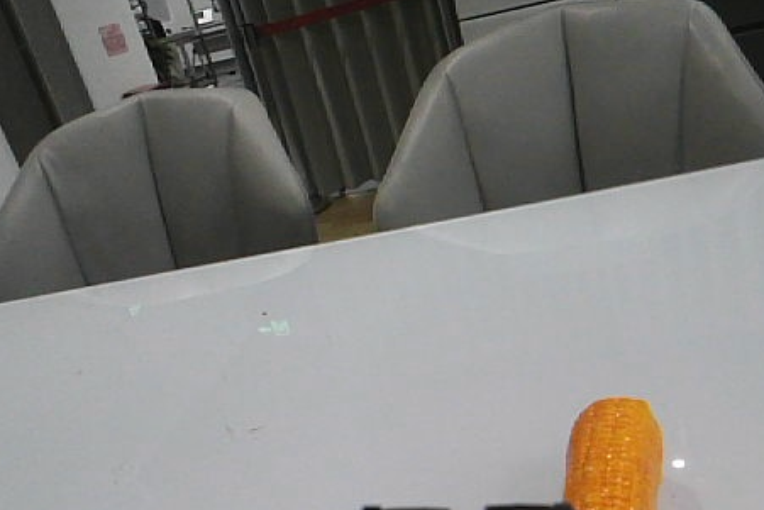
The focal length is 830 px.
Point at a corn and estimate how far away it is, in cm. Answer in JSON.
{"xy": [617, 443], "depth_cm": 38.1}
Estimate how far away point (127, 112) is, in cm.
123.4
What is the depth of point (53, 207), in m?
1.22
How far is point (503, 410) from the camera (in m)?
0.51
